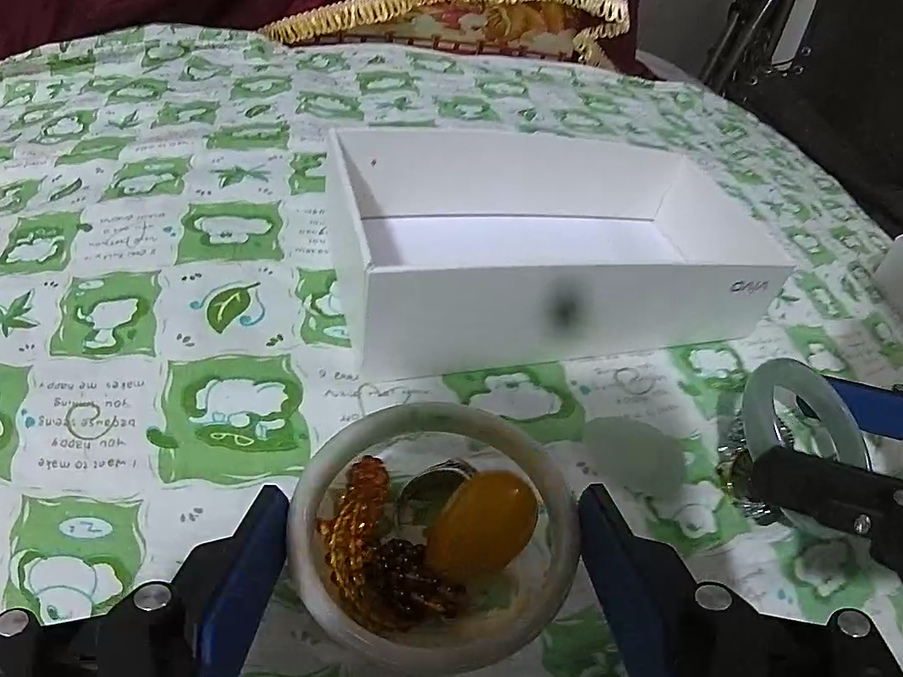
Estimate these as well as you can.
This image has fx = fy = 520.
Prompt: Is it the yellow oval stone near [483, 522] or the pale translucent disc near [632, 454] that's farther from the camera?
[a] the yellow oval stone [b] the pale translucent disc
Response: b

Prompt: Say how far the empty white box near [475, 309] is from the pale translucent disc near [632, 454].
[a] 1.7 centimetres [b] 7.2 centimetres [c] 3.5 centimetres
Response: b

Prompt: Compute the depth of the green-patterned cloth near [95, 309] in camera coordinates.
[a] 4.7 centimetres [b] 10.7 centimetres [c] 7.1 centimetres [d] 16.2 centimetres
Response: d

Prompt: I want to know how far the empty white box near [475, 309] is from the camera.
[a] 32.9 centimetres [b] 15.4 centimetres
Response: b

